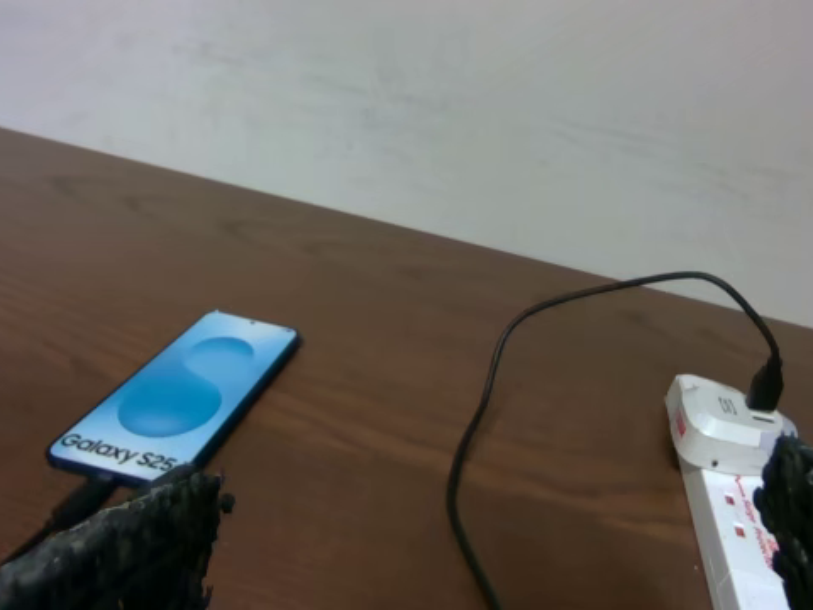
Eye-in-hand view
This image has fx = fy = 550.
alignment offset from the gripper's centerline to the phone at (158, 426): 0.180 m to the left, then 0.123 m down.
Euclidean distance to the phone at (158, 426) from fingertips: 0.283 m.
